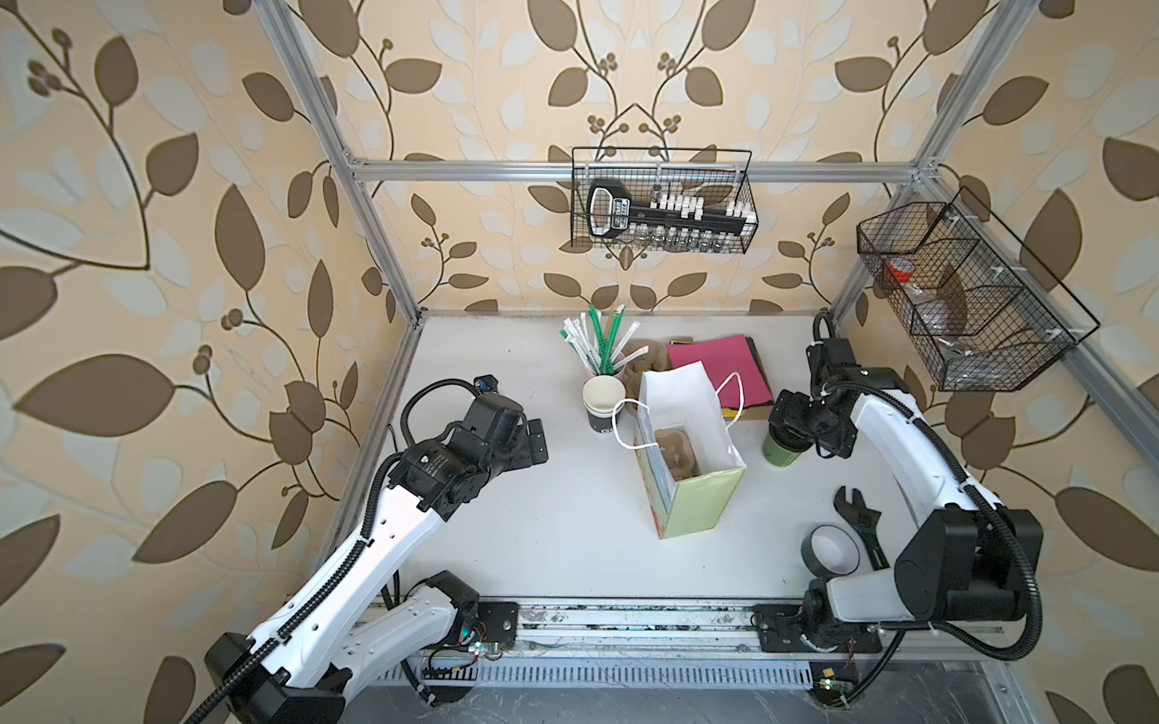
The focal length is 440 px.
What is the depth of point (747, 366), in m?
1.064
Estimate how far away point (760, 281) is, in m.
1.175
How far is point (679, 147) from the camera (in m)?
0.909
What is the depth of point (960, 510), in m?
0.432
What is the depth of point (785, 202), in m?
0.999
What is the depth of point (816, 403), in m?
0.690
